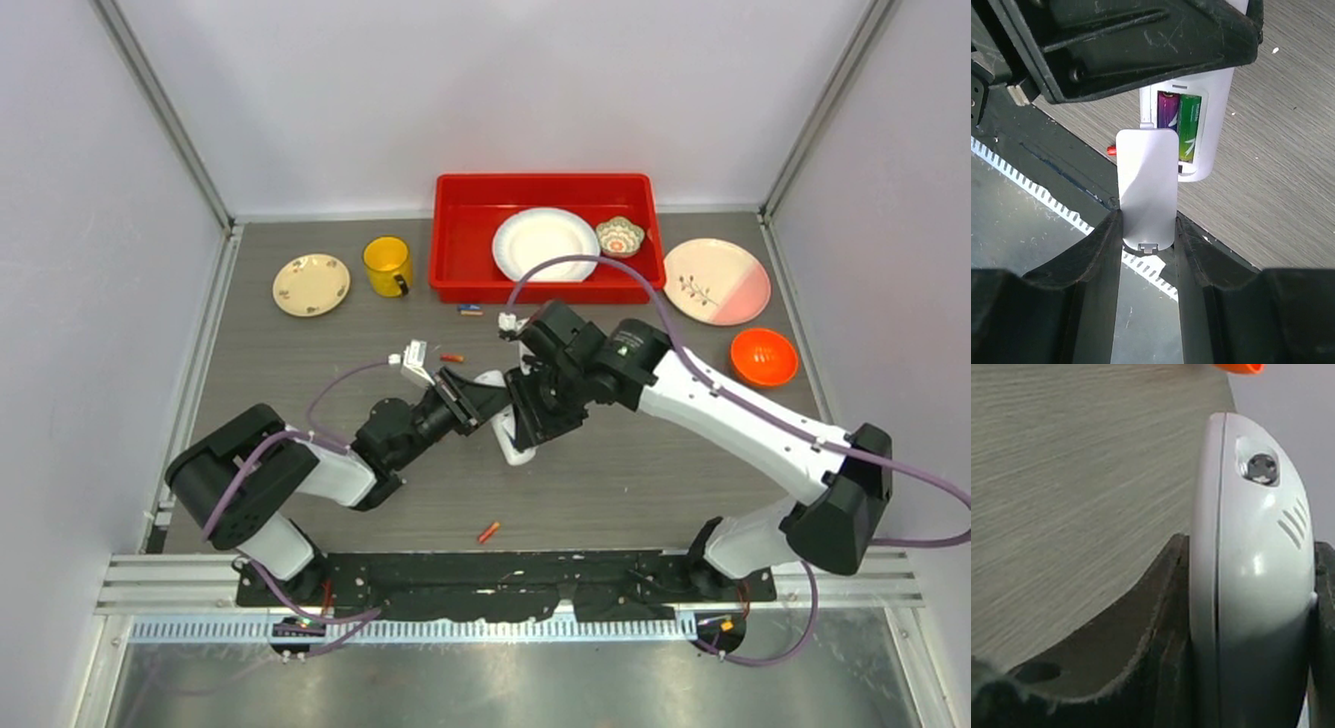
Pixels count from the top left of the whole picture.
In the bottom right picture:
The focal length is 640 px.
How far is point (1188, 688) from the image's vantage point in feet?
0.347

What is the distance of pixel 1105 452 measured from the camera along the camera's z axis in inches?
15.76

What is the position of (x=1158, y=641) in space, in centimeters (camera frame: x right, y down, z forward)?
(0.1, 1.3, 9.0)

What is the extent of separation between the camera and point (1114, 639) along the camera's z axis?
9.1cm

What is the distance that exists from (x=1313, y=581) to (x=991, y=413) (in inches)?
9.24

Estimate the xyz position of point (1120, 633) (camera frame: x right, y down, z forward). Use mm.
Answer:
(-4, 12, 93)

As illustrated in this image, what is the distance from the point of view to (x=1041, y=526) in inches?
12.93

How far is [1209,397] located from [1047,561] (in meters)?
0.328

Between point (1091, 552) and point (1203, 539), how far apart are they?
0.278 m

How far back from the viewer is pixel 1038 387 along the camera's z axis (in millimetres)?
345

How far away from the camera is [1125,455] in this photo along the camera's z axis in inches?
16.60

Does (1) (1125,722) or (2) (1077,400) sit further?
(2) (1077,400)

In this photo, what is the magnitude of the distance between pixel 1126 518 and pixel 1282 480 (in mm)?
315

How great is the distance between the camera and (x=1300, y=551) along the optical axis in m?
0.093

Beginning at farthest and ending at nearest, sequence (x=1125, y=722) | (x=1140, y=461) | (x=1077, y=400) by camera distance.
(x=1140, y=461) → (x=1077, y=400) → (x=1125, y=722)

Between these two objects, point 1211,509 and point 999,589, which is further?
point 999,589

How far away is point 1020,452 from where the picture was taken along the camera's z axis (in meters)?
0.323

